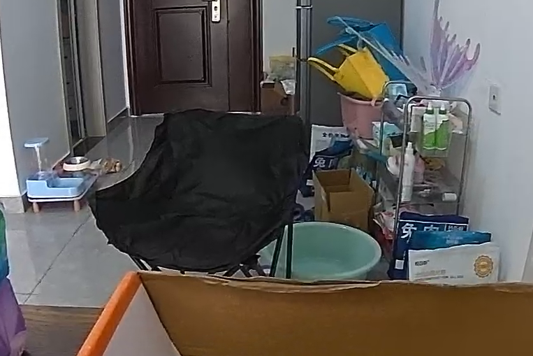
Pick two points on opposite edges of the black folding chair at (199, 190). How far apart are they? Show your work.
True size ≈ 52.0 cm
Endpoints: (112, 184), (295, 198)
Apparent size = √((295 - 112)² + (198 - 184)²) = 184 px
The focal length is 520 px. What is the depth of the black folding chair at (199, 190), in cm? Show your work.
Depth = focal length · true size / apparent size = 520 · 52.0 / 184 = 147.0 cm
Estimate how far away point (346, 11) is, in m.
2.528
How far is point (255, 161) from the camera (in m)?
1.488
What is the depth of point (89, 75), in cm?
356.1
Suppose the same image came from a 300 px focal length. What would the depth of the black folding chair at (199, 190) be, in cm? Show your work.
Depth = focal length · true size / apparent size = 300 · 52.0 / 184 = 84.8 cm
